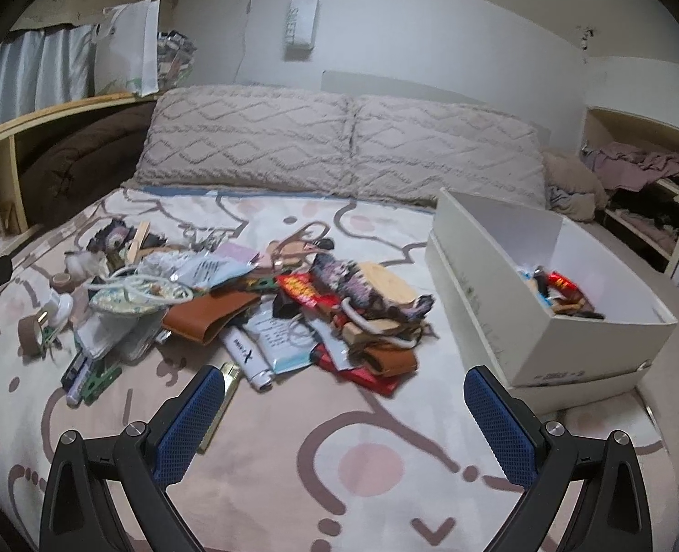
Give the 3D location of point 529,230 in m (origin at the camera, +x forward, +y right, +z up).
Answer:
(0.410, 0.331, 0.084)

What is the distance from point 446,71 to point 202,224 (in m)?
1.206

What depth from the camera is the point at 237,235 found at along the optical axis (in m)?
0.444

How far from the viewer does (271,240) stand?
434 millimetres

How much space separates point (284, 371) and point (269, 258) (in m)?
0.163

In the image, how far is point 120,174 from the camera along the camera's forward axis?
2.009 feet

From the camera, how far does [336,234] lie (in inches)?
18.44

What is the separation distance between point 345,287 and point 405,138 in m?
0.629

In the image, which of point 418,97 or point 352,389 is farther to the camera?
point 418,97

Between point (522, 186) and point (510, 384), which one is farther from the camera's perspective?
point (522, 186)

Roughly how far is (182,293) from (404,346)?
0.233 meters

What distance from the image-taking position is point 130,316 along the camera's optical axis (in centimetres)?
20.1

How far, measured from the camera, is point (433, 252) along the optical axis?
40.3cm

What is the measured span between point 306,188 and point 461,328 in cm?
56.0

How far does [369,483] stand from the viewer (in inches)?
5.90

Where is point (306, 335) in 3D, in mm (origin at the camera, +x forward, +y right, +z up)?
(264, -31, -56)

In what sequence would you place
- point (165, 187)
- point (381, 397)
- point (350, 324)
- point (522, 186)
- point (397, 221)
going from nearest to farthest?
point (381, 397) < point (350, 324) < point (397, 221) < point (165, 187) < point (522, 186)

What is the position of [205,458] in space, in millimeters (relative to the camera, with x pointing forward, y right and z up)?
(152, -95, -126)

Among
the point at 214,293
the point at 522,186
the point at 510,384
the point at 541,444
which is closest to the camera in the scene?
the point at 541,444

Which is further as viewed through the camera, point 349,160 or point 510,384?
point 349,160

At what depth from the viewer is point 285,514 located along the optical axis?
4.99 inches

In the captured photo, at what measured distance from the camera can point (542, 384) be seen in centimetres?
17.2

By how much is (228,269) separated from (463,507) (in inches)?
12.23
